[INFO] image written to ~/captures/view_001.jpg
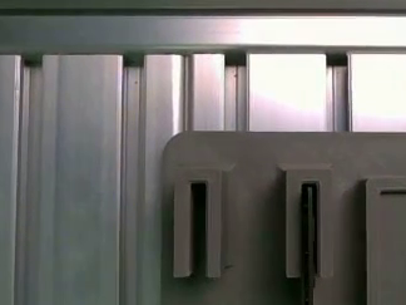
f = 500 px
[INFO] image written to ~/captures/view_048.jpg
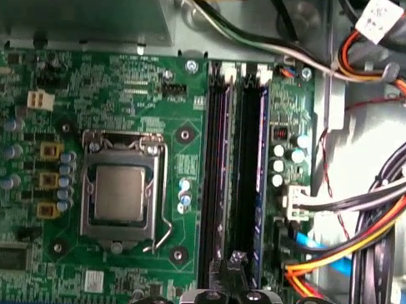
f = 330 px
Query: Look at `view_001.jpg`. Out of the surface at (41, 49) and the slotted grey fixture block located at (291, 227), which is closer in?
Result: the slotted grey fixture block located at (291, 227)
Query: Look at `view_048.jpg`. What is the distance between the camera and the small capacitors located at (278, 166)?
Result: 0.196 m
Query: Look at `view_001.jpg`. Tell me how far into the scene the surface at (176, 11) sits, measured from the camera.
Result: 0.195 m
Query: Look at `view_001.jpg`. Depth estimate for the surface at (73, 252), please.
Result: 0.193 m
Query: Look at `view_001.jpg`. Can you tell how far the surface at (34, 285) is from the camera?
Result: 0.195 m
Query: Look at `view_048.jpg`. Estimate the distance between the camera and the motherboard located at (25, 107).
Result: 0.205 m
